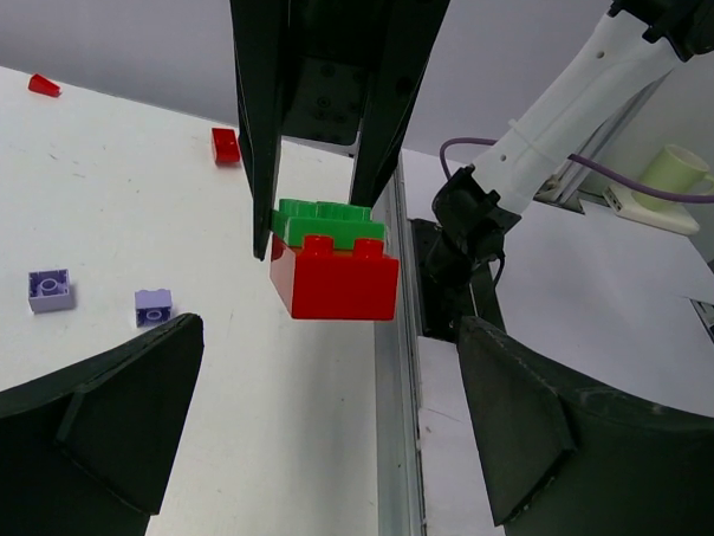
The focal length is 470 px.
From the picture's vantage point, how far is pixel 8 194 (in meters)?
0.489

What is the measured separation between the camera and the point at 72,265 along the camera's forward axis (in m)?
0.456

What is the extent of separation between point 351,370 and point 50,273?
0.302m

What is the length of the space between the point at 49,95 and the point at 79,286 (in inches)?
13.58

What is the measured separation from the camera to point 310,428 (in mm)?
421

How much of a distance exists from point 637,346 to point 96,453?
0.710 m

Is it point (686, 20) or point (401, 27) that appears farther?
point (686, 20)

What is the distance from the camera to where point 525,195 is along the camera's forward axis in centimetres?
47.8

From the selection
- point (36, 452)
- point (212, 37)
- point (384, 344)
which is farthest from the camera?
point (212, 37)

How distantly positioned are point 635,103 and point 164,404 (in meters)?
0.808

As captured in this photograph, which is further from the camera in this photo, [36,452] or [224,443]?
[224,443]

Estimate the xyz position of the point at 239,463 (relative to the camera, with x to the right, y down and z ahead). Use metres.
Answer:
(-0.098, 0.163, 0.382)

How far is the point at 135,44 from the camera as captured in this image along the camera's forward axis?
670mm

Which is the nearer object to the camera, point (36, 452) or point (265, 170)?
point (36, 452)

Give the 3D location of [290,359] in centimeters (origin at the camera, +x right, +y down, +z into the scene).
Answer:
(-6.7, 9.1, 46.3)

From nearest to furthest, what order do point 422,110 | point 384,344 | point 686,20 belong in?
1. point 686,20
2. point 384,344
3. point 422,110

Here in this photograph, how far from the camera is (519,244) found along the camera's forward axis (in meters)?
0.718

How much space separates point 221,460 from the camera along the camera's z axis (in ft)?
1.242

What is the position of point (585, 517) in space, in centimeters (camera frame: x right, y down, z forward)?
(3.6, 3.9, 7.2)

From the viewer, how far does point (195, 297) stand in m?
0.477

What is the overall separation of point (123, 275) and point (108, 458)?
0.423 m

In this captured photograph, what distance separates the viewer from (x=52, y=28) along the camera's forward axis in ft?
2.144

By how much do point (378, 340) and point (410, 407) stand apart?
0.083m
